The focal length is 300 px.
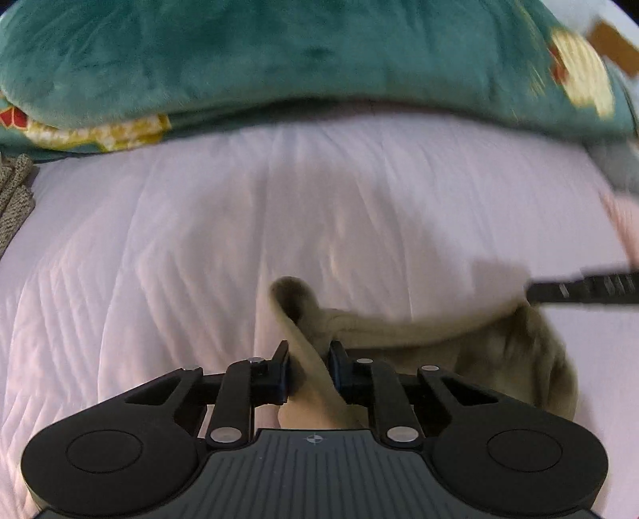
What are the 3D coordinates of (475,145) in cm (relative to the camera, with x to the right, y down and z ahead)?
(22.4, -19.7, 37.6)

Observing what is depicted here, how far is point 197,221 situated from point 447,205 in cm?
25.3

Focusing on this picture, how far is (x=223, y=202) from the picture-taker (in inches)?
9.93

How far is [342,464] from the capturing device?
2.03 inches

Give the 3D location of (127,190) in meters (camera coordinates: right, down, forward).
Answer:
(-0.197, -0.087, 0.242)

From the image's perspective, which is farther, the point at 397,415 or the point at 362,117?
the point at 362,117

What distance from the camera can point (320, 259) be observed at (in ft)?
0.799

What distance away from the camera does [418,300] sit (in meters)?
0.241

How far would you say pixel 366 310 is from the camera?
0.229 meters

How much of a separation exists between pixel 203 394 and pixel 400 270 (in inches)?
7.91

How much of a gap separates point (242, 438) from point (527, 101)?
52.5cm

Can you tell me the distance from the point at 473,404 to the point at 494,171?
394 millimetres

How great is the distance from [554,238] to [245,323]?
405 millimetres

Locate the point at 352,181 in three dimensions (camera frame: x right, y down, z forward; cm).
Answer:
(2.8, -9.7, 29.1)

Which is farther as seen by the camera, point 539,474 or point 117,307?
point 117,307

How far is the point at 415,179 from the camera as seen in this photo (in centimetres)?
31.1

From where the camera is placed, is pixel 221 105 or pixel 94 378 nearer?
pixel 94 378

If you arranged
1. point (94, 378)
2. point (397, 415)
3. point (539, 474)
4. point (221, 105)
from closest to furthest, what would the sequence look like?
point (539, 474) < point (397, 415) < point (94, 378) < point (221, 105)

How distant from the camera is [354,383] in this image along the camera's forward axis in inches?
3.82

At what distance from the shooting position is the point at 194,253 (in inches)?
8.87

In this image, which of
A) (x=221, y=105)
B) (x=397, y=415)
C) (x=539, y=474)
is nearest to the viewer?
(x=539, y=474)

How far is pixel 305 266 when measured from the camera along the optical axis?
237mm

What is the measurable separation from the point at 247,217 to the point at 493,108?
0.373 metres
